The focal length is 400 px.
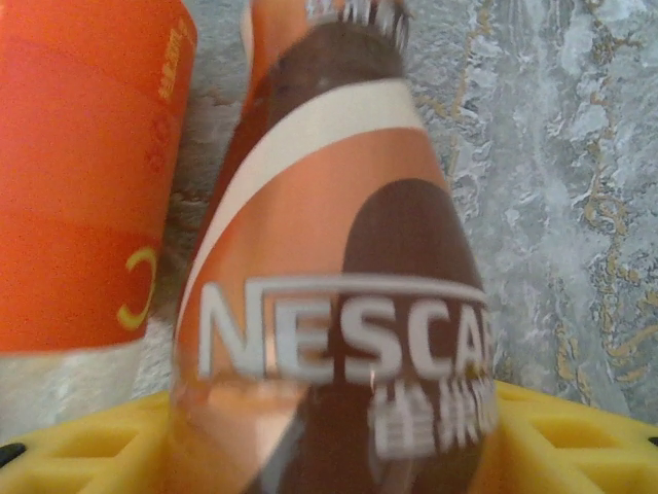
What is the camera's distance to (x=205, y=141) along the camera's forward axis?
0.391 ft

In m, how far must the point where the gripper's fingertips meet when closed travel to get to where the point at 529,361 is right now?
0.049

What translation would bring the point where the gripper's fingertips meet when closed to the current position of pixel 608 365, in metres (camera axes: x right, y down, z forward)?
(0.066, -0.007, 0.002)

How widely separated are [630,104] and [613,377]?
0.070 metres

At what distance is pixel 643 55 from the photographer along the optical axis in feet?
0.345

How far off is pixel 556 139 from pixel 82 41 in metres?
0.110

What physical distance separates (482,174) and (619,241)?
0.037 m

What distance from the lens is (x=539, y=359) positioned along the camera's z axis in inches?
3.85

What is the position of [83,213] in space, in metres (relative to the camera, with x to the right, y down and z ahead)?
(-0.046, -0.006, 0.074)

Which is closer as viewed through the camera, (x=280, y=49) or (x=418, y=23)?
(x=280, y=49)

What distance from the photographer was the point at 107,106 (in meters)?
0.075

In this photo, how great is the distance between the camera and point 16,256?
0.067 meters

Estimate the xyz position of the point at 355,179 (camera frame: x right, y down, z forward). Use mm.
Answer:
(4, -10, 61)

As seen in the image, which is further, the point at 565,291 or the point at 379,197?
the point at 565,291

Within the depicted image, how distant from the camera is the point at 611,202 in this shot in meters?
0.101

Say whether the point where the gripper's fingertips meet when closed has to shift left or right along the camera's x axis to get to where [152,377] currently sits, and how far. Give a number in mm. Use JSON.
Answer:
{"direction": "left", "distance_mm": 50}

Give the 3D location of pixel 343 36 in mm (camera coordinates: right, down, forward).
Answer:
(2, -37, 71)

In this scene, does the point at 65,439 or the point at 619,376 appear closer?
the point at 65,439

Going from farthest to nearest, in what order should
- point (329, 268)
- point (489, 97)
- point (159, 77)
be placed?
point (489, 97) > point (159, 77) > point (329, 268)

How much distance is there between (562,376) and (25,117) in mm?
123

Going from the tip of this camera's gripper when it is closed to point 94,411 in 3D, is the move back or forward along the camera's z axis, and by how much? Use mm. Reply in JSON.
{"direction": "forward", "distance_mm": 18}

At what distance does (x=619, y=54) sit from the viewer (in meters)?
0.106

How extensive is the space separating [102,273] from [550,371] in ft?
0.338

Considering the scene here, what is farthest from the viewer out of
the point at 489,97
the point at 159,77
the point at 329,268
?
the point at 489,97

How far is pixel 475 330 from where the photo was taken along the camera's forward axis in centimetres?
6.4

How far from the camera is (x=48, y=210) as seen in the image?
7.0 centimetres

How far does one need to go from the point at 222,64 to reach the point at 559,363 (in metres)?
0.125
